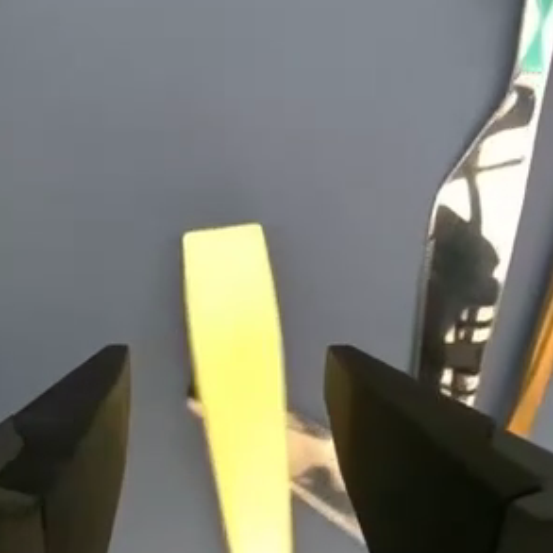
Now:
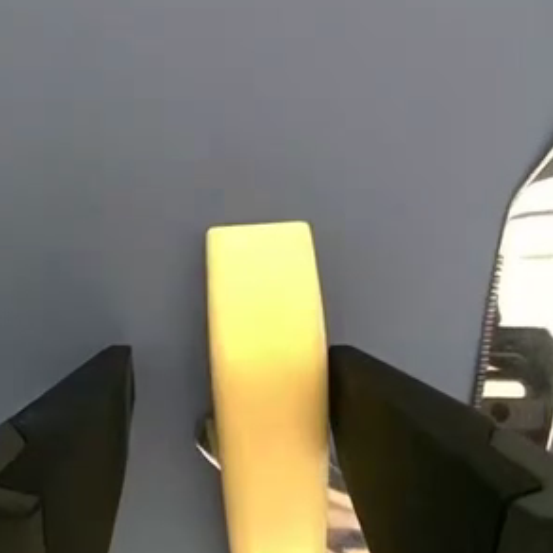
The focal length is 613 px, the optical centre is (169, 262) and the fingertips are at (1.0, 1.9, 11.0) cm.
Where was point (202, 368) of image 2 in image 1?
[184, 347]
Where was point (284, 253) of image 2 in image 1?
[243, 252]
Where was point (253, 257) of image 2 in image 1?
[220, 256]
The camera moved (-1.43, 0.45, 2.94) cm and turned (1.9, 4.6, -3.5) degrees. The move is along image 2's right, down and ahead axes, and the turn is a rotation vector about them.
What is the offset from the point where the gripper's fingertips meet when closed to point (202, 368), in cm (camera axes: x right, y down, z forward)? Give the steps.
Same point in image 1: (184, 347)
Lens distortion: small
With the camera's turn undone = (184, 347) rotated by (-1.9, -4.6, 3.5) degrees = (129, 367)
Shift in x = 129 - 202 = -73 px
Pixels from centre = 129 - 169 = -40 px
Depth = (focal length · move right - pixels from centre · move ahead) / shift = (613 · (-1.43) - (-40) · 2.94) / (-73) = (-876.59 - (-117.6)) / (-73) = -758.99 / (-73) = 10.4 cm
Right of the camera = (x - centre x) · depth / focal length = (202 - 169) · 10.4 / 613 = 0.6 cm
Down from the camera = (y - centre y) · depth / focal length = (368 - 262) · 10.4 / 613 = 1.8 cm
From the fingertips = (right, down, depth) - fingertips = (0.6, 1.8, 10.4) - (1.0, 1.9, 11.0) = (-0.4, -0.1, -0.6) cm
Between the fingers? yes
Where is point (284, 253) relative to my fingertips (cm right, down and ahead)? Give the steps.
Same point in image 1: (243, 252)
Lens distortion: small
With the camera's turn undone = (243, 252) rotated by (-1.9, -4.6, 3.5) degrees = (193, 275)
Shift in x = 193 - 284 = -91 px
Pixels from centre = 193 - 169 = 24 px
Depth = (focal length · move right - pixels from centre · move ahead) / shift = (613 · (-1.43) - 24 · 2.94) / (-91) = (-876.59 - 70.56) / (-91) = -947.15 / (-91) = 10.4 cm
Right of the camera = (x - centre x) · depth / focal length = (284 - 169) · 10.4 / 613 = 2.0 cm
Down from the camera = (y - centre y) · depth / focal length = (253 - 262) · 10.4 / 613 = -0.2 cm
From the fingertips = (right, down, depth) - fingertips = (2.0, -0.2, 10.4) - (1.0, 1.9, 11.0) = (1.0, -2.1, -0.6) cm
Between the fingers? no
